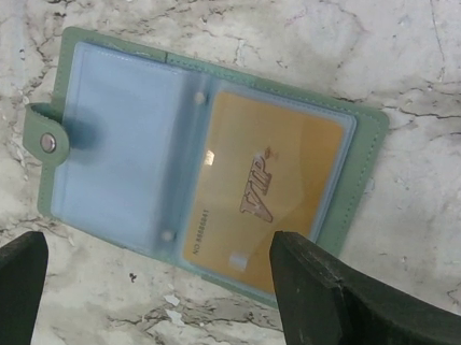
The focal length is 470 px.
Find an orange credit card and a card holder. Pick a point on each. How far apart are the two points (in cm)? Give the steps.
Orange credit card: pixel (270, 153), depth ~ 20.2 cm
Card holder: pixel (201, 158), depth ~ 21.7 cm
Gap in the image plane ~ 2.9 cm
Depth gap = 21.7 - 20.2 = 1.5 cm
Distance = sqrt(gap in the image plane**2 + depth gap**2) = sqrt(2.9**2 + 1.5**2) = 3.3 cm
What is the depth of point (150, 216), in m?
0.233
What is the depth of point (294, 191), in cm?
20.2
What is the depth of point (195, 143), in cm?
21.6
